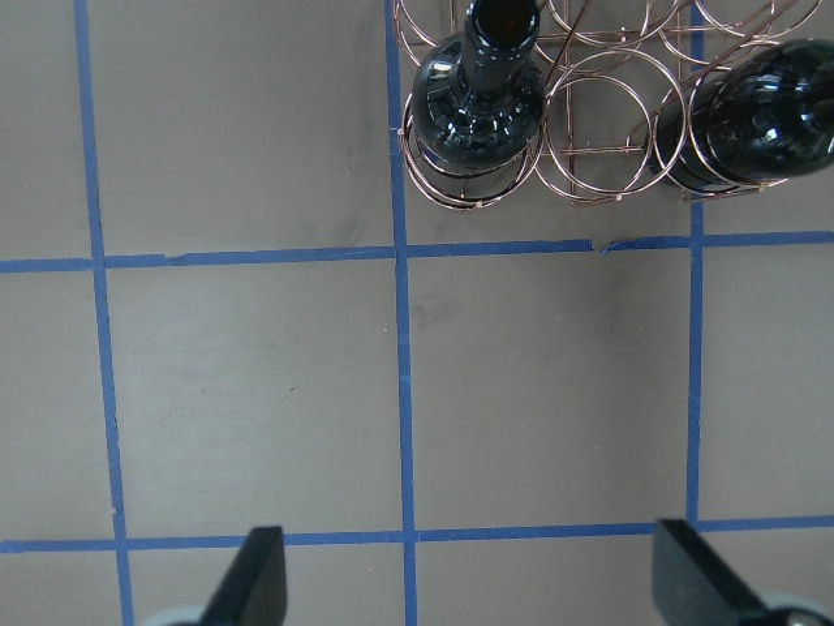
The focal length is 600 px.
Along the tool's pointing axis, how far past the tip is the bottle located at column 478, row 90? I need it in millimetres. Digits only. 131
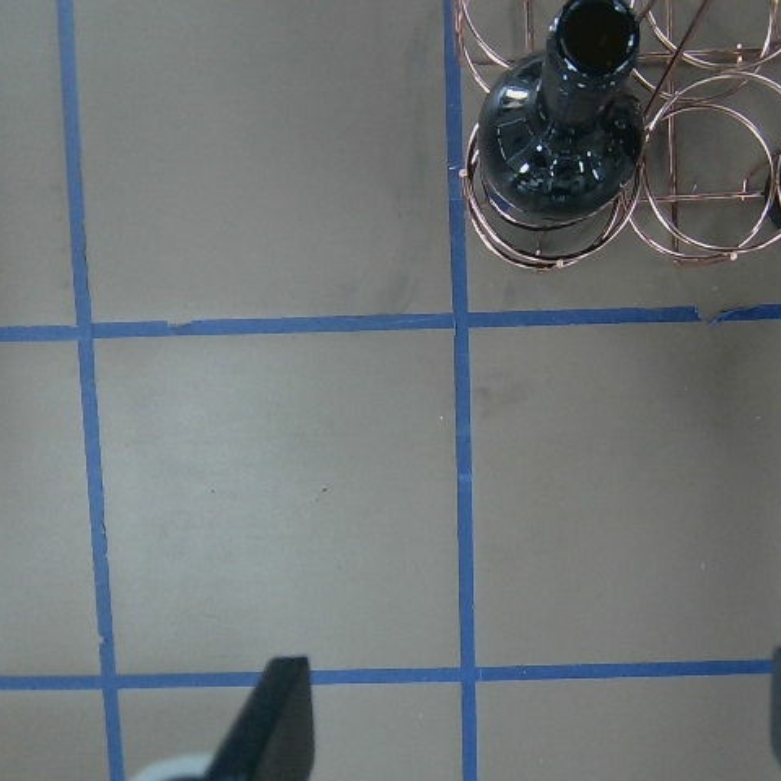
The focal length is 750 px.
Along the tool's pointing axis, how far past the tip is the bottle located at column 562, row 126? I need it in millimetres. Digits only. 139
